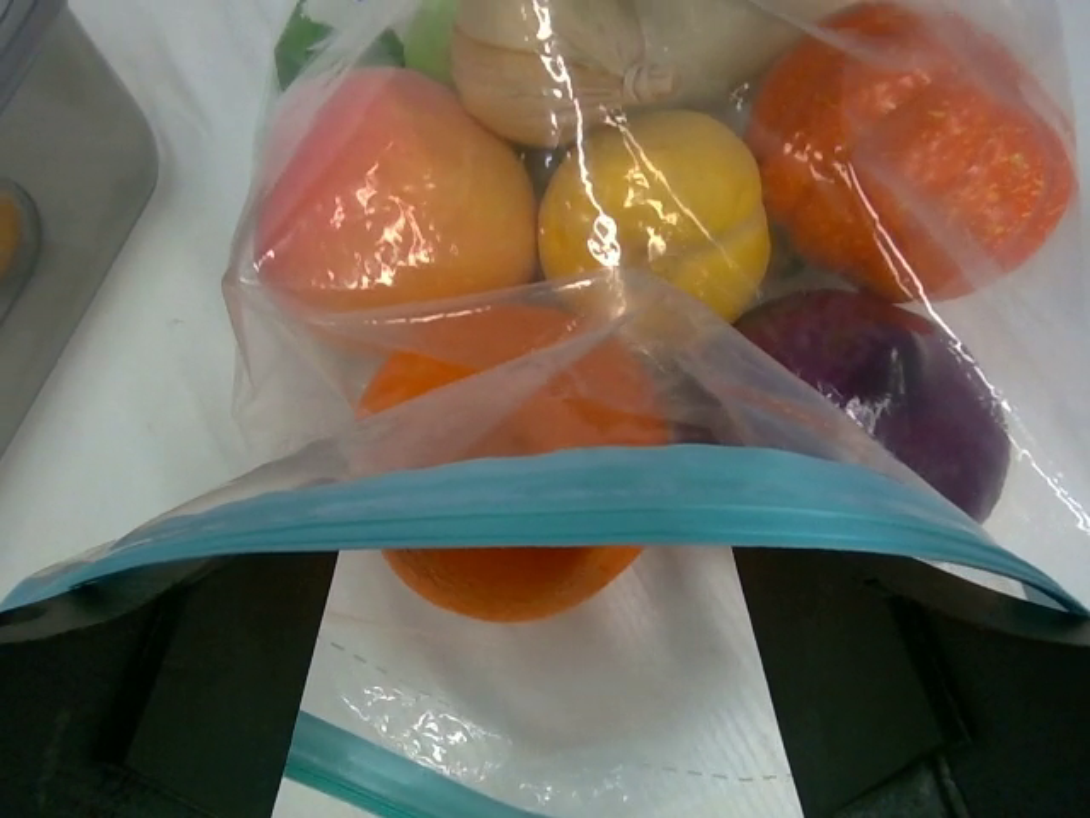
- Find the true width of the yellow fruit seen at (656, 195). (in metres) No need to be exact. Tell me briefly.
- Approximately 0.05 m.
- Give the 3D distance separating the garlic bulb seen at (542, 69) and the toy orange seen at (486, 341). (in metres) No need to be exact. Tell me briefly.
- Around 0.07 m.
